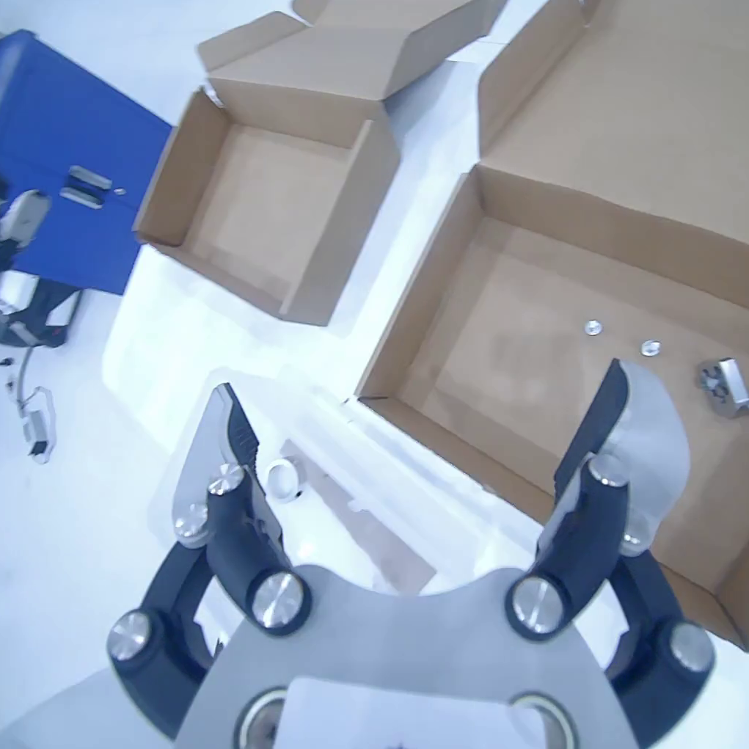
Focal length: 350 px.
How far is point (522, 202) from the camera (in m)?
0.294
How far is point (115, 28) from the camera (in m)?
2.303
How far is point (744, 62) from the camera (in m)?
0.241
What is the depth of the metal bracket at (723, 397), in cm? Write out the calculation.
True span ≈ 2.9 cm
Endpoints: (713, 408), (742, 379)
Apparent span = √((742 − 713)² + (408 − 379)²) = 41 px
Depth = focal length × true span ÷ apparent span = 350 × 2.9 ÷ 41 = 24.8 cm
